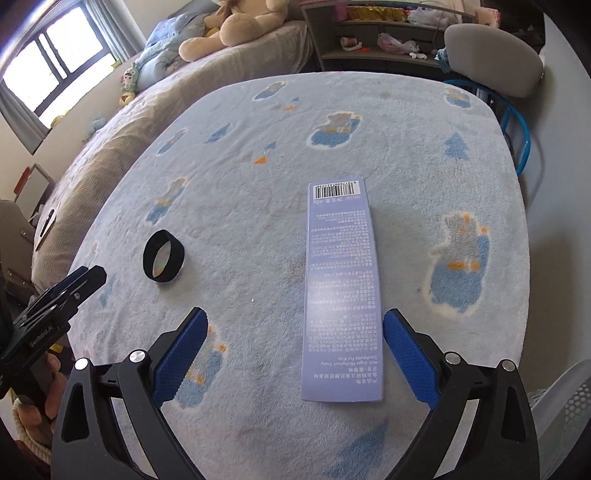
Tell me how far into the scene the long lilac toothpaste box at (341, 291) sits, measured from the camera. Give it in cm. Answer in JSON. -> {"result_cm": 12.4}
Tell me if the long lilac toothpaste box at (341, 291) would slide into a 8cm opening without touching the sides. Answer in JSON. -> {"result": true}
